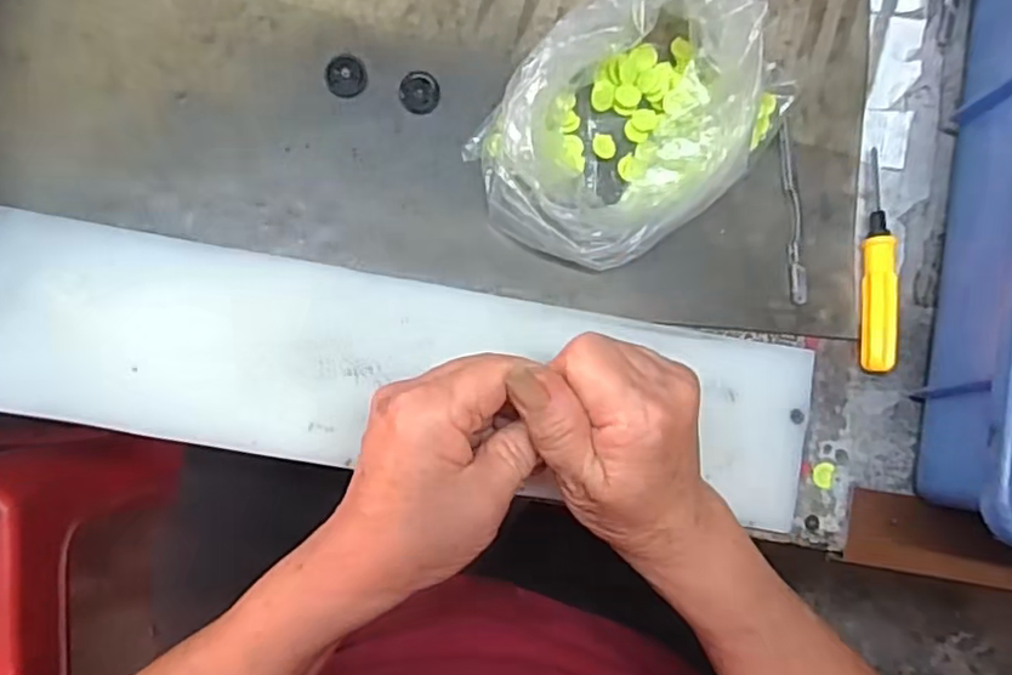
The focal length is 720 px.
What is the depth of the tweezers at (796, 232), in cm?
38.2
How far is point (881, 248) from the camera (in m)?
0.37
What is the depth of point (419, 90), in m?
0.36
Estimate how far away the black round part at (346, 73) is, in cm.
36.0
